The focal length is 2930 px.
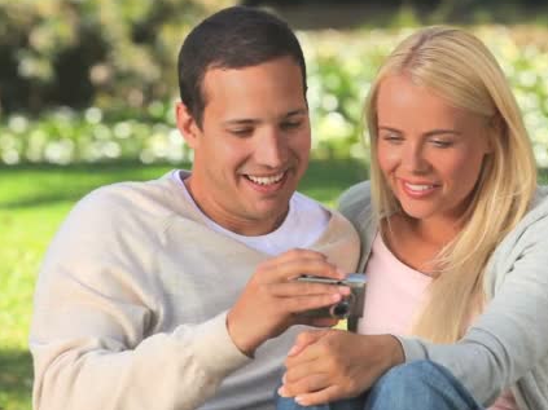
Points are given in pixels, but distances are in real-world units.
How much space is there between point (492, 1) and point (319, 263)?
162 ft

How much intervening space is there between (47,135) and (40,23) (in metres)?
1.74

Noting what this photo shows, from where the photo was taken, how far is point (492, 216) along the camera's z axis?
6199 millimetres

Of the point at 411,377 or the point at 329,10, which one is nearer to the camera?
the point at 411,377

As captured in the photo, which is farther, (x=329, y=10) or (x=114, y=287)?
(x=329, y=10)

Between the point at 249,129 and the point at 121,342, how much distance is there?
20.1 inches

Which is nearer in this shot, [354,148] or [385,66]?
[385,66]

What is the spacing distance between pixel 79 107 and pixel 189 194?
669 inches

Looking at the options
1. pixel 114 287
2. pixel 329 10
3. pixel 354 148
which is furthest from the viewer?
pixel 329 10

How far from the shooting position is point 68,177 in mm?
16848

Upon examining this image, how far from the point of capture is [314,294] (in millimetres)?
4880

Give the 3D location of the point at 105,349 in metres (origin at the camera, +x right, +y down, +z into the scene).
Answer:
(-0.32, 0.28, 5.59)

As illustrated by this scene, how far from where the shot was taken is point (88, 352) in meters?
5.53

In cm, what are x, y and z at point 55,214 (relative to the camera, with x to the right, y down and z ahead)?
(-112, 5, 1502)

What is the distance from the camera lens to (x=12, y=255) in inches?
534

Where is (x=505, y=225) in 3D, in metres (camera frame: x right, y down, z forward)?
(0.49, 0.04, 6.21)

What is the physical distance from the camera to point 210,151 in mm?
6007

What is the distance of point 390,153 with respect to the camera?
6.21m

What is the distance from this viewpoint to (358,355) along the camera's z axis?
5082mm

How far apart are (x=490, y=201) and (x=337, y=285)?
1422mm

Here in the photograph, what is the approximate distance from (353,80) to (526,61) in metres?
2.45

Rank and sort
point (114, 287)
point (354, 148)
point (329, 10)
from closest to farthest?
point (114, 287) < point (354, 148) < point (329, 10)

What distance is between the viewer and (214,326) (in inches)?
203
